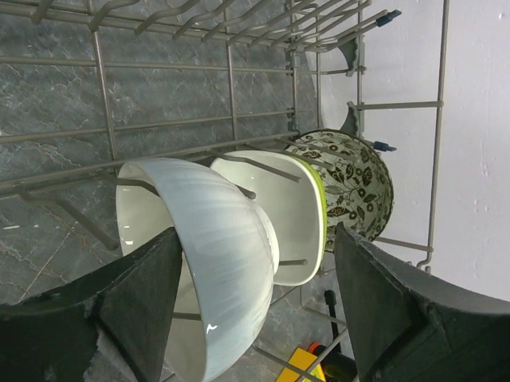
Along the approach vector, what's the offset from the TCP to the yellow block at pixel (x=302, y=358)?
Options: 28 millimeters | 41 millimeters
41 millimeters
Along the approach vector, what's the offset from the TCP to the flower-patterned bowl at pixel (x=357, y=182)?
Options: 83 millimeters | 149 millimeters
149 millimeters
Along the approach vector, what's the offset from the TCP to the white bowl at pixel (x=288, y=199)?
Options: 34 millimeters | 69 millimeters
69 millimeters
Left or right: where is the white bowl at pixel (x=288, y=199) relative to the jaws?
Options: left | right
right
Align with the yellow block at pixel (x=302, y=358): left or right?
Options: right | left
right
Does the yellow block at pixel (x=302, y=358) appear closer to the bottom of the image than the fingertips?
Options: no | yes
yes
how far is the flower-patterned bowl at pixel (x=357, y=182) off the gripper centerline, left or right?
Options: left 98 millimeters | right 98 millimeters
right 98 millimeters
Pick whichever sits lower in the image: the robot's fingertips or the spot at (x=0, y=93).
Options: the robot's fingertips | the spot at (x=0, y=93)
the robot's fingertips
